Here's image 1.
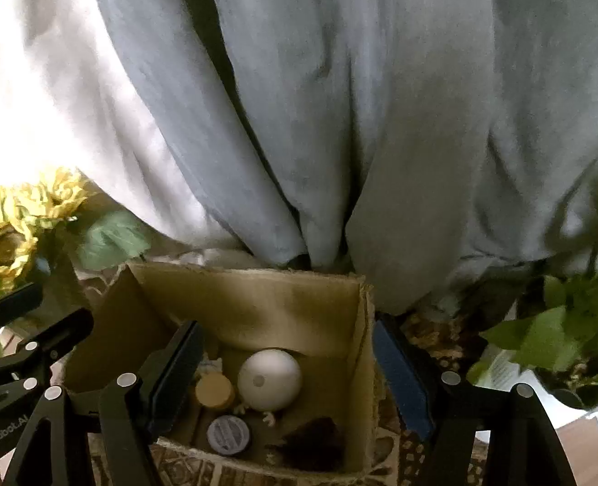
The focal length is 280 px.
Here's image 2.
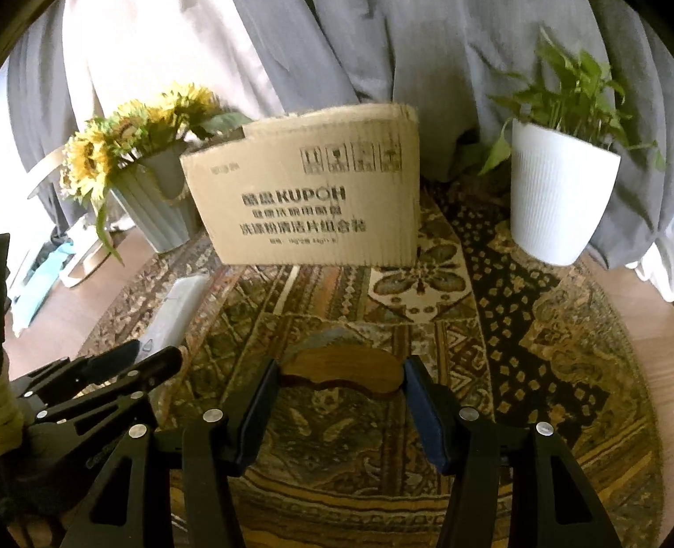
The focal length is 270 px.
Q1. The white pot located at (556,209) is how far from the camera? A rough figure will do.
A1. ~0.21 m

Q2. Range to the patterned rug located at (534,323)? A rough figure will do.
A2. ~0.20 m

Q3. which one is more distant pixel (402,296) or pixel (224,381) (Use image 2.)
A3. pixel (402,296)

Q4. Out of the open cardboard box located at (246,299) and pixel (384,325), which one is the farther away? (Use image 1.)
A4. the open cardboard box located at (246,299)

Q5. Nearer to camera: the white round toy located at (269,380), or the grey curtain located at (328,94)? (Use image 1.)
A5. the grey curtain

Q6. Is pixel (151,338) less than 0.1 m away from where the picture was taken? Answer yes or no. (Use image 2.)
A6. no

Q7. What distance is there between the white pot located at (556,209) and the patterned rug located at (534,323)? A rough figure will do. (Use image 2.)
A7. ~0.13 m

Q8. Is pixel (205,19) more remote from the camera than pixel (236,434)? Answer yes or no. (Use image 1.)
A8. no

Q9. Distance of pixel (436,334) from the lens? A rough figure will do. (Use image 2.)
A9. ~0.21 m

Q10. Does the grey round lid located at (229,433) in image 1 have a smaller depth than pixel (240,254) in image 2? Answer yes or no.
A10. yes

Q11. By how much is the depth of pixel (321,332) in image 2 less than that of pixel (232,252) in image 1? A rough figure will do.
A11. 0.15 m

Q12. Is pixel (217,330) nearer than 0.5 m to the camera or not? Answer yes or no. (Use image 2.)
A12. yes

